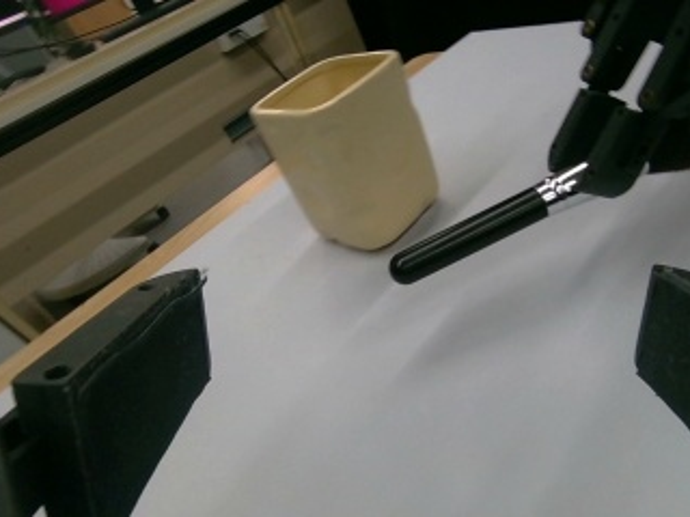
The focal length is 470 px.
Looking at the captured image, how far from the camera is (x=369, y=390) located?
241mm

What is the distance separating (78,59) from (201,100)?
0.33m

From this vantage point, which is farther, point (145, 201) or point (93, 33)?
point (93, 33)

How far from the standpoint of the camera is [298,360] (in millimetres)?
280

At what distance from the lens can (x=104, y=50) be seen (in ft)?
4.17

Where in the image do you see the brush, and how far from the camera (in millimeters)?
(477,229), 216 millimeters

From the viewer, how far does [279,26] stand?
154.1 cm

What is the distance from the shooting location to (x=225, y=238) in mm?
437

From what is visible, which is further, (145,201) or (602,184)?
(145,201)

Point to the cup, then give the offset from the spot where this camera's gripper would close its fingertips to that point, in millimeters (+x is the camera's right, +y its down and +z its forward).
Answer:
(348,145), offset (-14, -74, 162)

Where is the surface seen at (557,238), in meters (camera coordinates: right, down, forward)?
(0.127, -0.012, 0.271)

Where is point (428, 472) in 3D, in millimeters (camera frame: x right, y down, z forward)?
(36, 92, 197)

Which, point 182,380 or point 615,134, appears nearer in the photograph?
point 182,380

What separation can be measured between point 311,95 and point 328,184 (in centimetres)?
8.0

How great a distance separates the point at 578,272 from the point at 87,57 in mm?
1401

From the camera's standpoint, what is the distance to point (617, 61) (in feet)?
0.68

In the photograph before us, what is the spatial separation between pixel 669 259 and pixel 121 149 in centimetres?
141.2

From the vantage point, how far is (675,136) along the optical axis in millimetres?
194

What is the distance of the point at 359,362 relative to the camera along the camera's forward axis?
26.0cm
